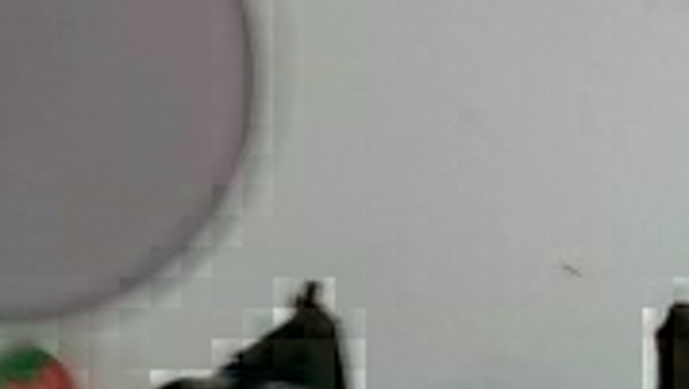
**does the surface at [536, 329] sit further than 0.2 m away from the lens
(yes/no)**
yes

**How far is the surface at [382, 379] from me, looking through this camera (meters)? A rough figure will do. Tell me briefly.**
It's roughly 0.50 m from the lens.

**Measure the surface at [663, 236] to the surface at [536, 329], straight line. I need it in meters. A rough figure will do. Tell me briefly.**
They're about 0.07 m apart.

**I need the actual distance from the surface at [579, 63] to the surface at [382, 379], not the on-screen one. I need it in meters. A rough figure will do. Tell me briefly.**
Looks like 0.16 m.

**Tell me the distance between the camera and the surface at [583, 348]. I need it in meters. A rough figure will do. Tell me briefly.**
Roughly 0.51 m from the viewpoint.

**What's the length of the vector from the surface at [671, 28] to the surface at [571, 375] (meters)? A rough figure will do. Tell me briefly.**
Looks like 0.15 m.

